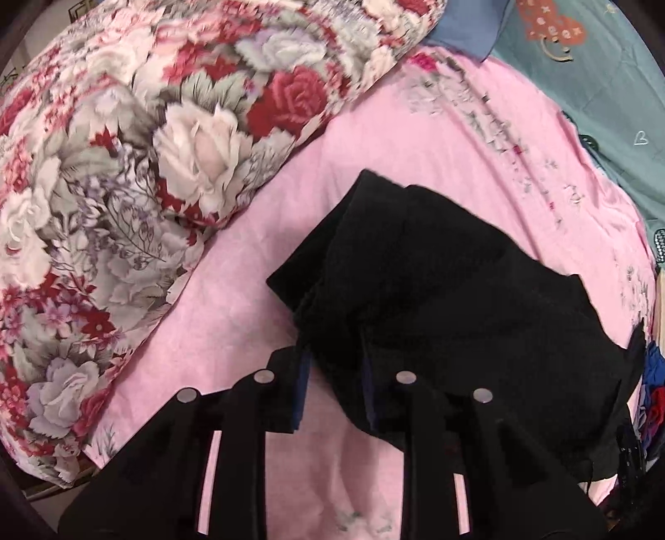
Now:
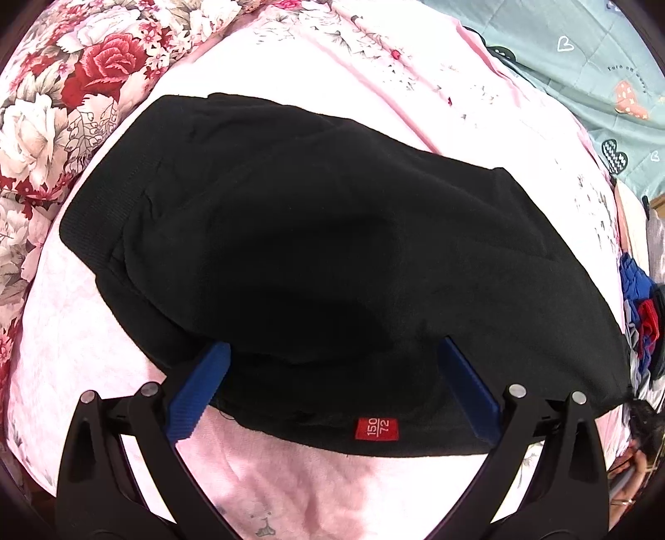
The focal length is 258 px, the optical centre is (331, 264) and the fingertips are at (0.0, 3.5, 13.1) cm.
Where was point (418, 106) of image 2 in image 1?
[531, 211]
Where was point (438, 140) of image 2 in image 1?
[542, 246]
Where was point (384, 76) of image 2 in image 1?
[509, 173]
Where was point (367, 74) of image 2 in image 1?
[498, 171]
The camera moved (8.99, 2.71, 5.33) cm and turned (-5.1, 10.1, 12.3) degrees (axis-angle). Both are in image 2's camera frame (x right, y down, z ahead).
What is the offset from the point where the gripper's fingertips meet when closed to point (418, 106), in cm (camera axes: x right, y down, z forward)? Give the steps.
In image 1: (531, 211)
Lens distortion: too large to triangulate
Depth by eye ≈ 21.6 cm
Right of the camera ≈ 8.8 cm
Down from the camera ≈ -16.1 cm
From the fingertips = (right, down, depth) - fingertips = (8.8, -16.1, 21.6) - (0.0, 3.5, 13.1) = (8.8, -19.6, 8.5) cm
Between the fingers? no
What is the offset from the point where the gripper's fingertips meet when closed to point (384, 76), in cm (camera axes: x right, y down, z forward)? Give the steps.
In image 1: (509, 173)
Lens distortion: too large to triangulate
Depth by eye ≈ 22.1 cm
Right of the camera ≈ 5.8 cm
Down from the camera ≈ -20.5 cm
From the fingertips = (right, down, depth) - fingertips = (5.8, -20.5, 22.1) - (0.0, 3.5, 13.1) = (5.8, -24.0, 9.0) cm
Between the fingers? no
